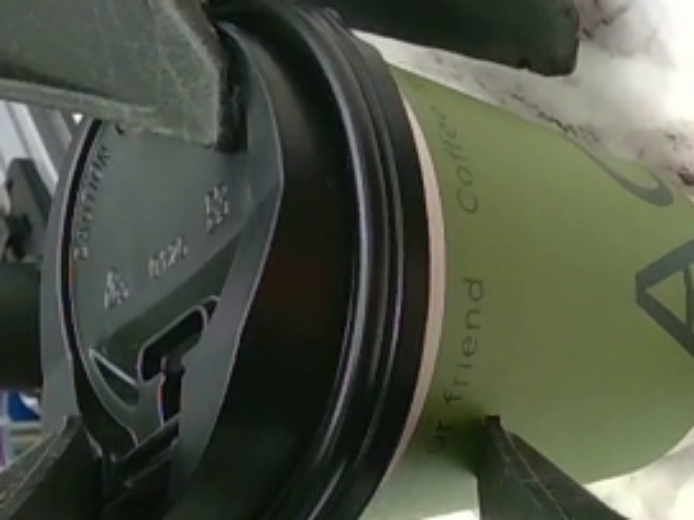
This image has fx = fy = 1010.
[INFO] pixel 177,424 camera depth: 12.8 centimeters.
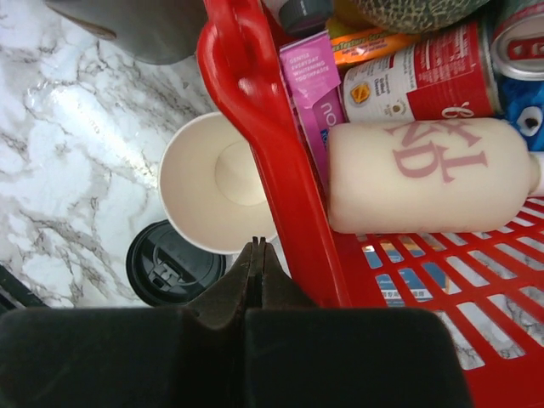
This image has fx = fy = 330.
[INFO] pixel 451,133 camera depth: 20.0 centimeters.
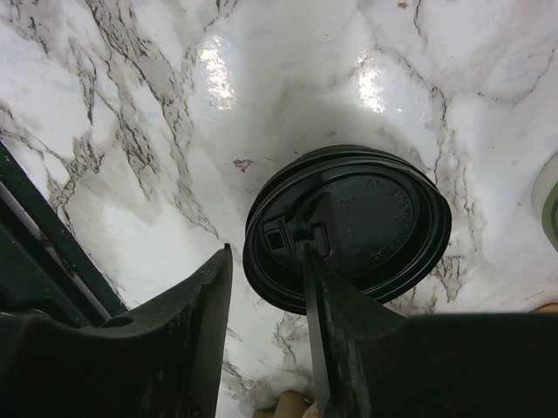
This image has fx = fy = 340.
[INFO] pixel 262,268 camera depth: 16.3 centimeters.
